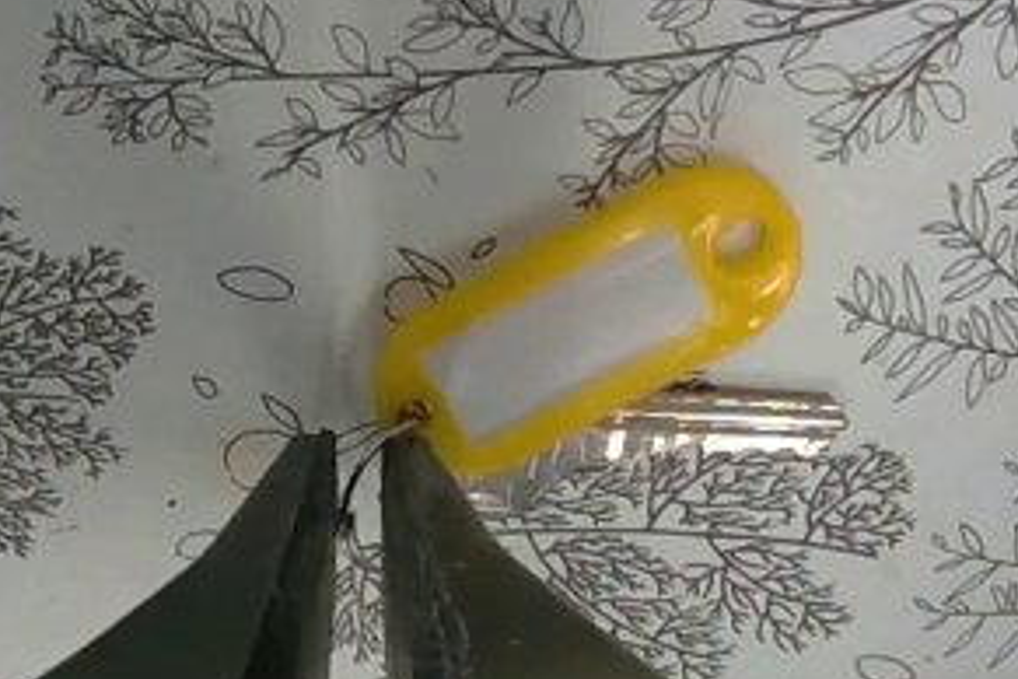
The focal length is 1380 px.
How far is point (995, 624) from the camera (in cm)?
17.6
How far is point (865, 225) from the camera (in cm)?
14.7
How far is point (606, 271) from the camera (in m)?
0.146
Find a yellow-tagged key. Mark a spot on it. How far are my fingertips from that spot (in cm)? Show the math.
Where the fingertips would meet: pixel (362, 467), depth ≈ 14.9 cm
Yellow-tagged key: pixel (617, 306), depth ≈ 14.7 cm
Forward = object depth - fingertip depth = 14.7 - 14.9 = -0.2 cm
Right of the fingertips ≈ 2.7 cm
Down from the fingertips ≈ -1.7 cm
Distance = √(forward² + right² + down²) = √((-0.2)² + 2.7² + (-1.7)²) = 3.2 cm
